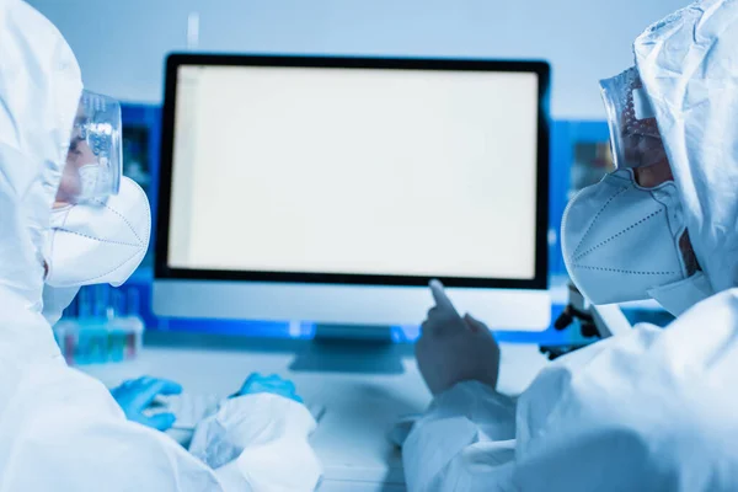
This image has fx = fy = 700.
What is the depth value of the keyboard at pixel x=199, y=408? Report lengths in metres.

I'd estimate 0.927 m.

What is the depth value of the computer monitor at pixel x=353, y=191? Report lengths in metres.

I'd estimate 1.103 m.

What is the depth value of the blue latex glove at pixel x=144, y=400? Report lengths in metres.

I'd estimate 0.921 m.

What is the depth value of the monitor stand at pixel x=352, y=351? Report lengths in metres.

I'd estimate 1.252 m.

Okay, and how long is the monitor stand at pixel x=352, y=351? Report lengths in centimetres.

Estimated 20.7 cm.

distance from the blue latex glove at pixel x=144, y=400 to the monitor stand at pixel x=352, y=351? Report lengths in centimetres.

About 42.5 cm.

